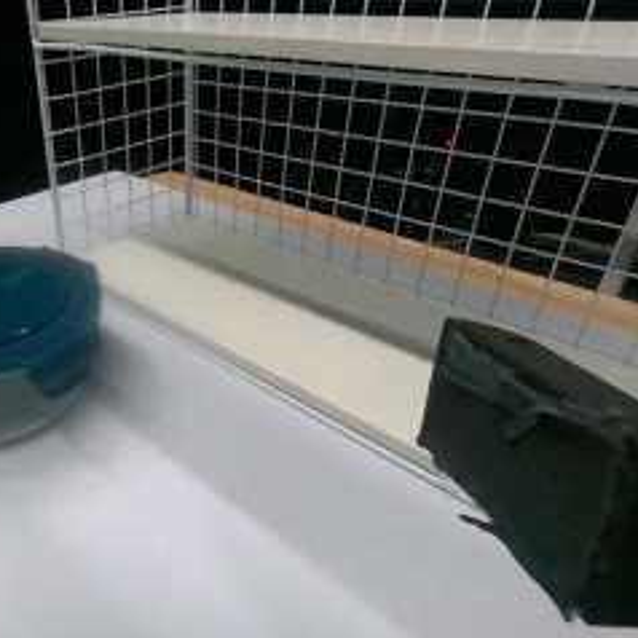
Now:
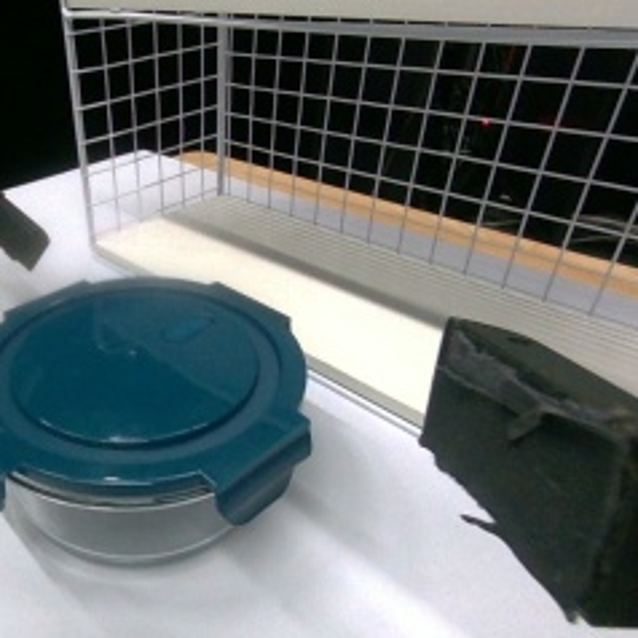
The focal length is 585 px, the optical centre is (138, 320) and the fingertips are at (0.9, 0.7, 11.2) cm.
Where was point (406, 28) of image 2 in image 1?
[358, 71]
